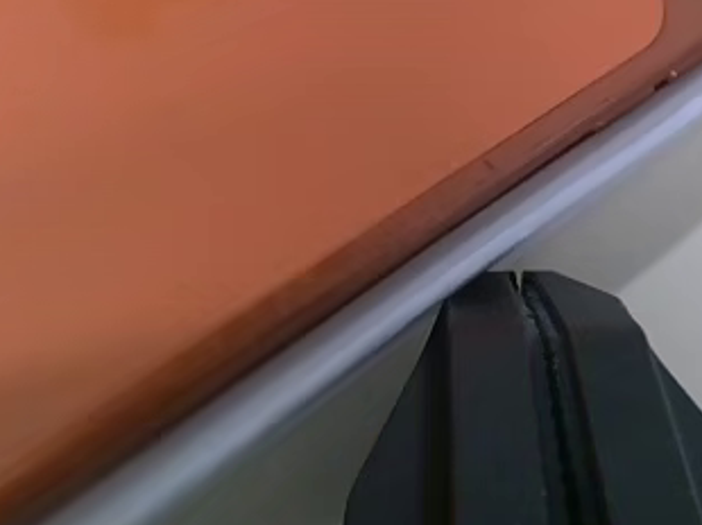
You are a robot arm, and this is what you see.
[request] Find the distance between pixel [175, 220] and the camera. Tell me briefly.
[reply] Around 7.8 cm.
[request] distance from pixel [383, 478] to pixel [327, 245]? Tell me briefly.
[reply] About 2.2 cm, straight-line.
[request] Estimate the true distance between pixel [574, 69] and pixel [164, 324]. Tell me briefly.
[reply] About 4.9 cm, straight-line.
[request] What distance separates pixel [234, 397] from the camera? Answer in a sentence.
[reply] It's about 7.7 cm away.
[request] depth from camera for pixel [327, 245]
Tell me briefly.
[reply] Approximately 7.9 cm.
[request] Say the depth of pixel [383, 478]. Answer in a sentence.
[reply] I'd say 6.6 cm.
